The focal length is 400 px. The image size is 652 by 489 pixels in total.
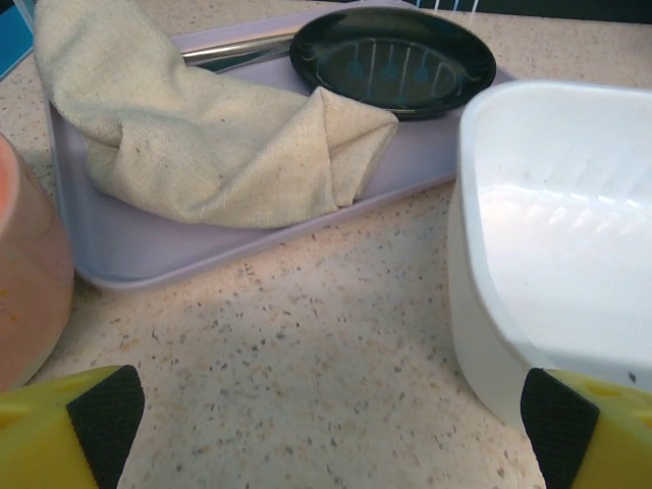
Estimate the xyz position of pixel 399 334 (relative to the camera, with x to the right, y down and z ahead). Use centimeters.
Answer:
(3.3, 4.1, 17.9)

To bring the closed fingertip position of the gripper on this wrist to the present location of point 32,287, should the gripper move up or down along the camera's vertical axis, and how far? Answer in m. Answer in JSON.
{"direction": "up", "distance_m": 0.020}

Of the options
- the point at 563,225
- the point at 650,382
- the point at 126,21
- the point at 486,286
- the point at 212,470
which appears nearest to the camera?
the point at 486,286

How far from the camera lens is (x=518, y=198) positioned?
234 mm

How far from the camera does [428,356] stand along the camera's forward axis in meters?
0.174

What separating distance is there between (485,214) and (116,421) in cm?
20.3

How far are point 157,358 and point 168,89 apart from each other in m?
0.170

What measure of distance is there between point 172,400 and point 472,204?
5.45 inches

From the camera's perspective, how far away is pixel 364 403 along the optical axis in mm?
161

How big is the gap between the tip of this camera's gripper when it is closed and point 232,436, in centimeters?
8.0

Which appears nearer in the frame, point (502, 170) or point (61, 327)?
point (61, 327)

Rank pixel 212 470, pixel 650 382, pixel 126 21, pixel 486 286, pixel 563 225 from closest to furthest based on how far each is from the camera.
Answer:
pixel 486 286, pixel 212 470, pixel 650 382, pixel 563 225, pixel 126 21

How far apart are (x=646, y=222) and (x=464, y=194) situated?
156 millimetres

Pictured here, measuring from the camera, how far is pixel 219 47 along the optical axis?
0.314 m

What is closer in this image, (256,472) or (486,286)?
(486,286)

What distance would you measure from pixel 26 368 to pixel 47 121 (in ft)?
0.576

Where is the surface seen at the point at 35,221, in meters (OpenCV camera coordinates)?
(-0.099, -0.008, 0.133)

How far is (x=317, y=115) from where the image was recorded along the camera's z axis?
0.670 feet

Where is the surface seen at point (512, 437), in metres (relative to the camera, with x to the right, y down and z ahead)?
(0.073, 0.076, 0.154)

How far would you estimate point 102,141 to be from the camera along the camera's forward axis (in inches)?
8.40

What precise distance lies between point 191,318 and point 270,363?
0.142 ft

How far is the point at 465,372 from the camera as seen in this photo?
0.518 ft

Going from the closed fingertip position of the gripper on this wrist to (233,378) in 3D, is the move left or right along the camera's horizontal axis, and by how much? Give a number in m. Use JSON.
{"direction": "left", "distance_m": 0.040}

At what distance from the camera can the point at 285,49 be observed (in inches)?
12.46

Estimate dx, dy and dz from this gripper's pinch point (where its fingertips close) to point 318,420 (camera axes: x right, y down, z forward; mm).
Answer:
(-4, 35, 63)

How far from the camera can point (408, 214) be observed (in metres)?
0.224

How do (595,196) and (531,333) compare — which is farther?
(595,196)
